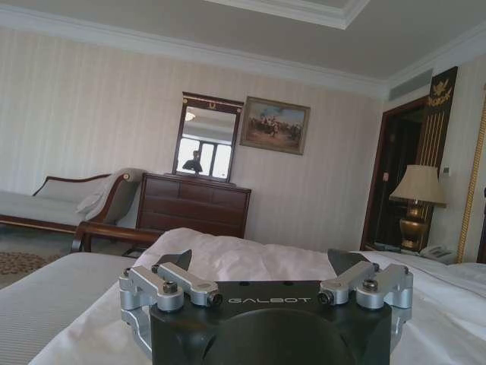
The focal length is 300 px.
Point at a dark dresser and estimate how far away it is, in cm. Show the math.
Location: (175, 201)
Edge pixels: (139, 199), (246, 214)
Size in the image = sqrt((246 - 139)^2 + (214 - 199)^2) = 108 px
True size: about 113.9 cm
Distance = focal length * true size / size in the image = 300 * 113.9 / 108 = 316.4 cm
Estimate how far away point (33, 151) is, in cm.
347.8
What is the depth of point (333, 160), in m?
3.816
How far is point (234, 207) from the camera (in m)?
3.228
